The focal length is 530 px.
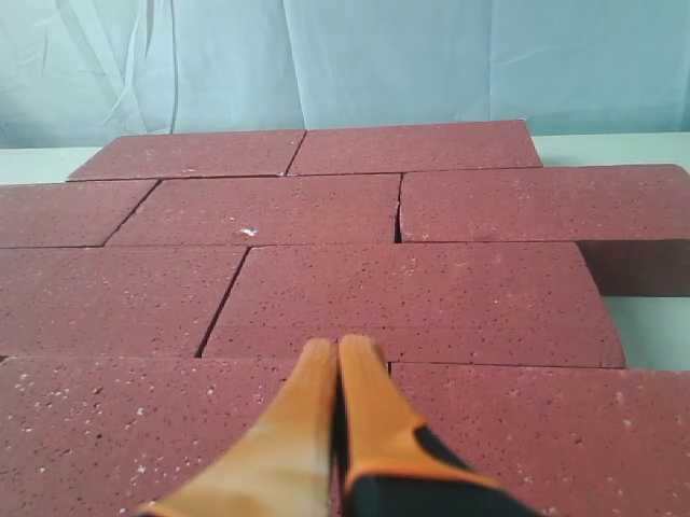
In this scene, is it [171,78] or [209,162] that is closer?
[209,162]

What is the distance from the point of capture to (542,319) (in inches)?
12.27

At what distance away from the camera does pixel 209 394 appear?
285 millimetres

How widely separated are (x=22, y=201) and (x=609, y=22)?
0.632 metres

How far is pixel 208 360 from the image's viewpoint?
1.006ft

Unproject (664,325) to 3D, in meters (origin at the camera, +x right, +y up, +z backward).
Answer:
(0.220, -0.061, -0.367)

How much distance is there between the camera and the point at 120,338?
33.4cm

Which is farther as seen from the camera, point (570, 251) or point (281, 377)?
point (570, 251)

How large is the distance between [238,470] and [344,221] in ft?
1.191

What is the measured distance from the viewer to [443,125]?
1.876 feet

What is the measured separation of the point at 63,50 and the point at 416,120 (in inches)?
18.96

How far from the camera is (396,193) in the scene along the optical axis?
459mm

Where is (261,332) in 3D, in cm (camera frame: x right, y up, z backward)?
(-5.0, -5.9, -32.5)

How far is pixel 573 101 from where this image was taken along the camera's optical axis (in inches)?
24.91

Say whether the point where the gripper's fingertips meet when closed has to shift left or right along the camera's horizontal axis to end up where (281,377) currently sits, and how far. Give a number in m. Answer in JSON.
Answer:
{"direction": "left", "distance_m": 0.033}

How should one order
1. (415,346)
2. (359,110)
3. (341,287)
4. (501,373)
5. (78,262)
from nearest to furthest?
(501,373) < (415,346) < (341,287) < (78,262) < (359,110)

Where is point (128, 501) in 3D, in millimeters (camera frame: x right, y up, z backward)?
(-96, -119, -240)

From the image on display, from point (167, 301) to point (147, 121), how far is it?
18.62 inches

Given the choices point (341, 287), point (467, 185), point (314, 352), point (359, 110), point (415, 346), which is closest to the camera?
point (314, 352)

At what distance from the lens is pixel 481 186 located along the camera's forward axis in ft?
1.483

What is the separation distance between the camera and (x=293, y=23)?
64.2 centimetres

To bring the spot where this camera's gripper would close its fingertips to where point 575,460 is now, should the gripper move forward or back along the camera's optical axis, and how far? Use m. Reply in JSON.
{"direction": "forward", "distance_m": 0.117}

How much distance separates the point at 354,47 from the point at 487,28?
156 millimetres

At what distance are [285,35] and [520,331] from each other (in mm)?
490

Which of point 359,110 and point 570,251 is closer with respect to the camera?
point 570,251

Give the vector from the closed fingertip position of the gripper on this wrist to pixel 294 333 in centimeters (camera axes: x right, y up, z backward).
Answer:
(-2.9, -2.7, -20.1)

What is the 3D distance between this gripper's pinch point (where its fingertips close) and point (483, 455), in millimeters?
154
